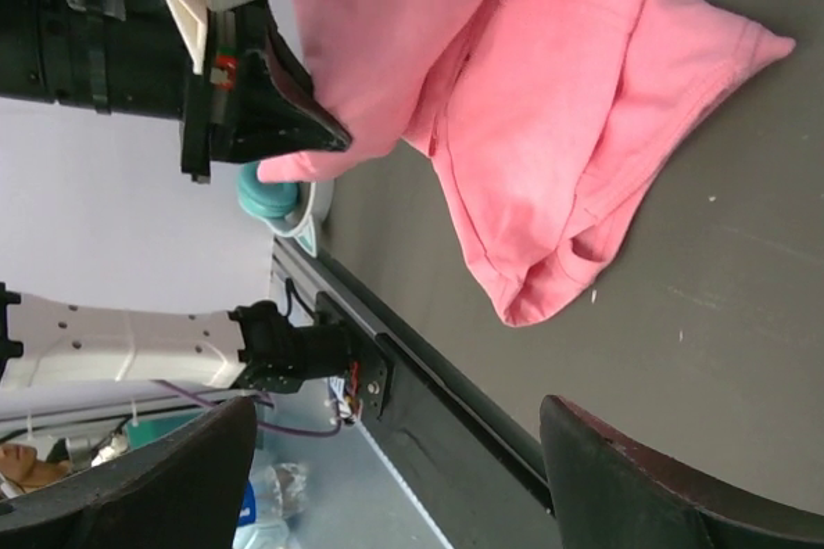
How much space is there between your fingertips and the pink cloth at (547, 104)? Report lengths in cm. Reply in plain English.
Answer:
Around 26.0 centimetres, I'd say.
